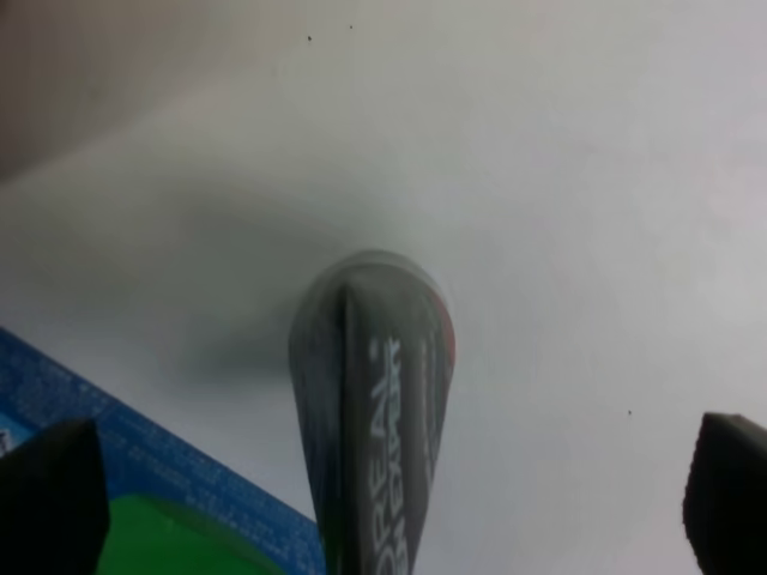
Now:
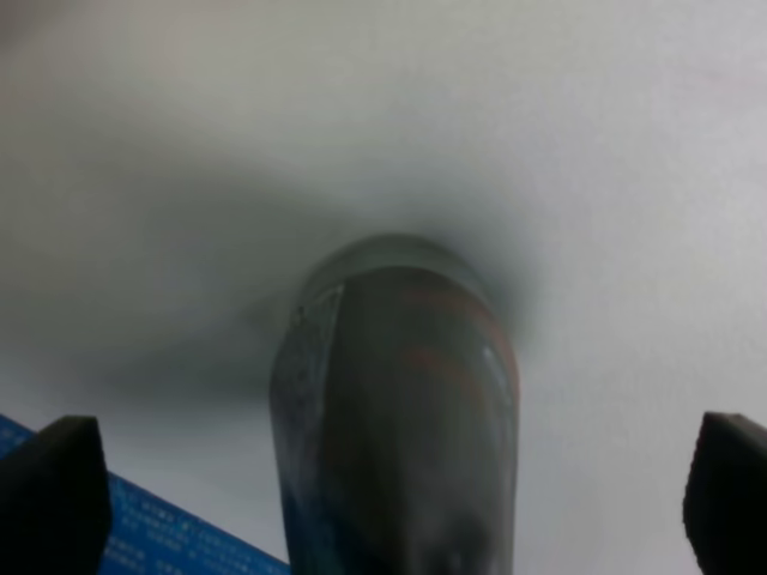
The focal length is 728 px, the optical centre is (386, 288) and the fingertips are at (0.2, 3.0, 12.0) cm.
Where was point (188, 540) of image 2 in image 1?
[221, 480]
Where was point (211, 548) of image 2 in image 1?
[237, 487]
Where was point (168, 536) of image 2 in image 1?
[207, 474]
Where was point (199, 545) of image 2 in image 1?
[229, 484]
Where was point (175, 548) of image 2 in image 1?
[212, 482]
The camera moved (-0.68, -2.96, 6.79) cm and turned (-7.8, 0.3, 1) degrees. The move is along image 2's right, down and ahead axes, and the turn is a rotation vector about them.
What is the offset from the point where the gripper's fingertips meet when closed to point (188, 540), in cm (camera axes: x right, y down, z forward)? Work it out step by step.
In image 1: (221, 480)
Lens distortion: small
With the camera's turn undone = (221, 480) rotated by (7.8, -0.3, -1) degrees = (224, 380)
Disparity in y = 380 − 540 = -160 px
Pixels from centre = 380 − 288 = 92 px
Depth = (focal length × move down − pixels from centre × move ahead) / disparity = (728 × (-2.96) − 92 × 6.79) / (-160) = (-2154.88 − 624.68) / (-160) = -2779.56 / (-160) = 17.4 cm
Right of the camera = (x − centre x) × depth / focal length = (188 − 386) × 17.4 / 728 = -4.7 cm
Down from the camera = (y − centre y) × depth / focal length = (540 − 288) × 17.4 / 728 = 6.0 cm
From the fingertips = (right, down, depth) − fingertips = (-4.7, 6.0, 17.4) − (0.2, 3.0, 12.0) = (-4.9, 3.0, 5.4) cm
Between the fingers? no
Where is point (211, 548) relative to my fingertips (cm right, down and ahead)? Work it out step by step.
In image 1: (237, 487)
Lens distortion: small
With the camera's turn undone = (237, 487) rotated by (7.8, -0.3, -1) degrees = (240, 386)
Disparity in y = 386 − 548 = -162 px
Pixels from centre = 386 − 288 = 98 px
Depth = (focal length × move down − pixels from centre × move ahead) / disparity = (728 × (-2.96) − 98 × 6.79) / (-162) = (-2154.88 − 665.42) / (-162) = -2820.3 / (-162) = 17.4 cm
Right of the camera = (x − centre x) × depth / focal length = (211 − 386) × 17.4 / 728 = -4.2 cm
Down from the camera = (y − centre y) × depth / focal length = (548 − 288) × 17.4 / 728 = 6.2 cm
From the fingertips = (right, down, depth) − fingertips = (-4.2, 6.2, 17.4) − (0.2, 3.0, 12.0) = (-4.4, 3.2, 5.4) cm
Between the fingers? no
